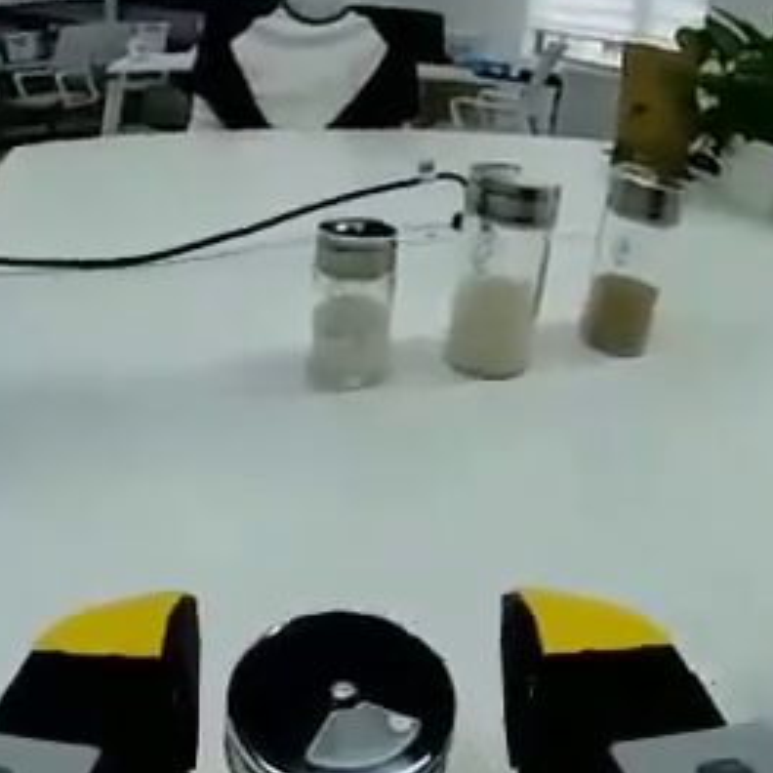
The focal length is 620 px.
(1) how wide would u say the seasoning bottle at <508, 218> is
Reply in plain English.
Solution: 5 centimetres or so.
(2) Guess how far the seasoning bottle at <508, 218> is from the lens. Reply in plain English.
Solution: Approximately 33 centimetres.
